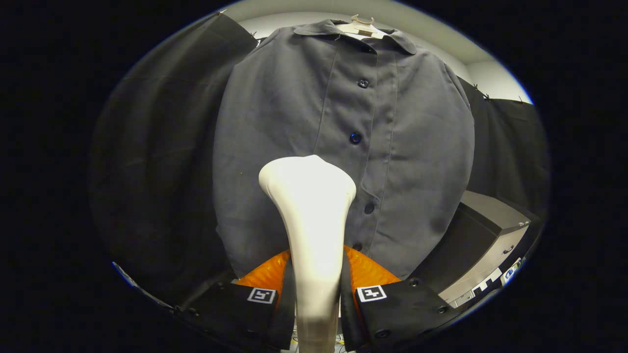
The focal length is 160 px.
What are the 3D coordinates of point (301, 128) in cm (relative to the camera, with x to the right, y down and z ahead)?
(-2.2, -8.3, 20.0)

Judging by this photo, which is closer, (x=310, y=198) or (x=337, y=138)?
(x=310, y=198)

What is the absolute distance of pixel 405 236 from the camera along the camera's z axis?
0.221 meters

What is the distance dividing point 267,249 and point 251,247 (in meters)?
0.025

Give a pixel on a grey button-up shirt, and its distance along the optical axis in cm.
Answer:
(343, 147), 20.5 cm

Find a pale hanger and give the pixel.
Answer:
(362, 25)

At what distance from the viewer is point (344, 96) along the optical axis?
0.191 meters

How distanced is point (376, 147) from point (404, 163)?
5.0 centimetres

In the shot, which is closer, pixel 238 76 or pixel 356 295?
pixel 356 295

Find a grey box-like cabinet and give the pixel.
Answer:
(490, 230)

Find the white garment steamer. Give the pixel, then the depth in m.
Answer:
(311, 215), 0.116 m

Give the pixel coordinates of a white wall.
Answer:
[490, 78]

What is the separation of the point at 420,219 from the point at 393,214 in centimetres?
5.7

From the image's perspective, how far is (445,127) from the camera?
189mm

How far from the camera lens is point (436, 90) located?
0.589 feet

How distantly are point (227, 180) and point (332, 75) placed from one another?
0.753 ft

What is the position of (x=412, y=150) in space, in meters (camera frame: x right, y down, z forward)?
(0.138, -0.054, 0.201)

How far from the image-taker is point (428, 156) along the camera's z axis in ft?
0.658

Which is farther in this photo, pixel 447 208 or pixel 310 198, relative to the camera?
pixel 447 208

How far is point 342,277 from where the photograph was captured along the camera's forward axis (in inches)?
3.52

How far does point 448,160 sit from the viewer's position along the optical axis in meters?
0.196

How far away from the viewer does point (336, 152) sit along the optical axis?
0.674 ft
